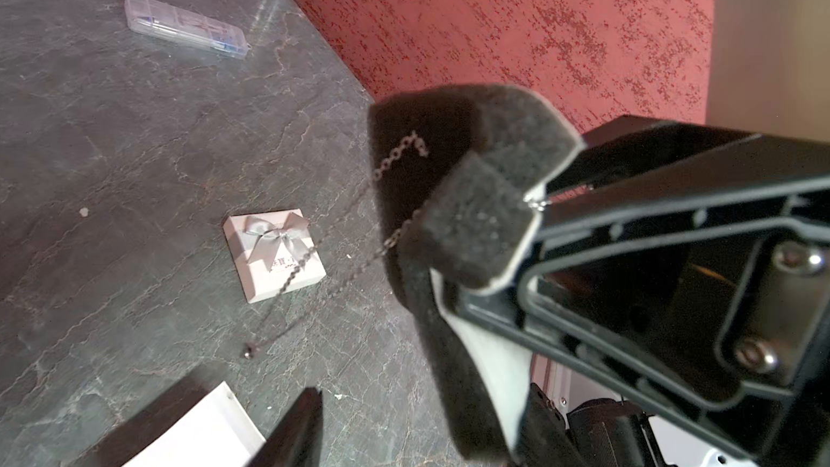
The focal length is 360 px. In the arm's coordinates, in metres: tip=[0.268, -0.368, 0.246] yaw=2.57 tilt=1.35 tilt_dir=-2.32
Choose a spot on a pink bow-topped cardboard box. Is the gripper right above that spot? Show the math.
Pink bow-topped cardboard box: at (262, 282)
Going straight down, the gripper lands at: (414, 402)
Offset right in the image ≈ -0.002 m
Offset up in the image ≈ 0.149 m
Image right, in the arm's axes = (cos(yaw), sin(yaw)) = (cos(2.57), sin(2.57)) = (-0.841, 0.541)
Image up, in the arm's axes = (-sin(yaw), cos(yaw)) = (-0.541, -0.841)
Move = offset right × image right + offset up × image up = -0.002 × (-0.841, 0.541) + 0.149 × (-0.541, -0.841) = (-0.079, -0.126) m
Target = tip + move = (0.268, -0.368) + (-0.079, -0.126) = (0.189, -0.494) m
Distance to move = √((-0.079)² + (-0.126)²) = 0.149 m
Lined up (within 0.02 m)? 0.149 ≥ 0.02, so no
